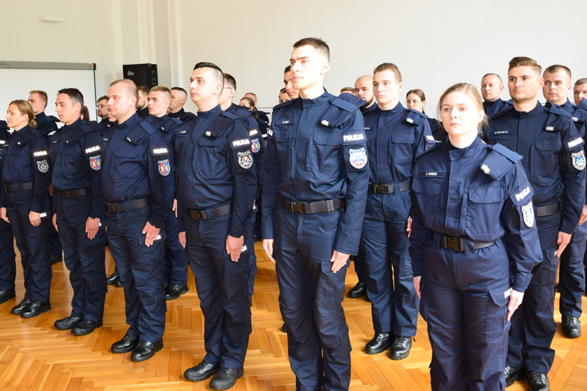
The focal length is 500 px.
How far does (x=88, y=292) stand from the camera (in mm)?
3500

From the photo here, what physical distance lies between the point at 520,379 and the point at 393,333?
73 cm

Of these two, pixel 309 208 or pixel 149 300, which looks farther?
pixel 149 300

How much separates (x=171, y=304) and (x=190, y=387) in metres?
1.32

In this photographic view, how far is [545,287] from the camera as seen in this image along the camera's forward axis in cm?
254

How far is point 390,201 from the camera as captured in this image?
2.92 meters

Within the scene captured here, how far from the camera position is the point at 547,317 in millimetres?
2539

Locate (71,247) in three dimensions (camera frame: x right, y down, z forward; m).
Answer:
(-1.57, 0.37, 3.54)

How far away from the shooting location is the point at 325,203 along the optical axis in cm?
224

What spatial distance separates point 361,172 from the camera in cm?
223

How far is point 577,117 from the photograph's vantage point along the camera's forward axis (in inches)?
159

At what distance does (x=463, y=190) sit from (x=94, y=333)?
2699mm

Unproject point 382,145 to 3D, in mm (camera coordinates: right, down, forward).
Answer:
(531, -296, 2988)

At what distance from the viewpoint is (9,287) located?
411 centimetres

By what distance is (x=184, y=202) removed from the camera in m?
2.65

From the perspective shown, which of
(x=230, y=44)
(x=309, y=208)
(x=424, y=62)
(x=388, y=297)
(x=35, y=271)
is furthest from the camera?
(x=230, y=44)

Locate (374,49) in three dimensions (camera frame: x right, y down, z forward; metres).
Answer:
(1.13, -2.05, 7.02)

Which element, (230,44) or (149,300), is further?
(230,44)

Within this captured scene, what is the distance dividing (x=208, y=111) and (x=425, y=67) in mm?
4635

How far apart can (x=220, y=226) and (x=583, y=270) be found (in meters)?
2.38

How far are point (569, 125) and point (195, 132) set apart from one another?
191 cm

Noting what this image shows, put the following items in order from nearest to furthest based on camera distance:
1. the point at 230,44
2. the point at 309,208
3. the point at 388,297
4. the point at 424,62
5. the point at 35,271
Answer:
the point at 309,208 → the point at 388,297 → the point at 35,271 → the point at 424,62 → the point at 230,44
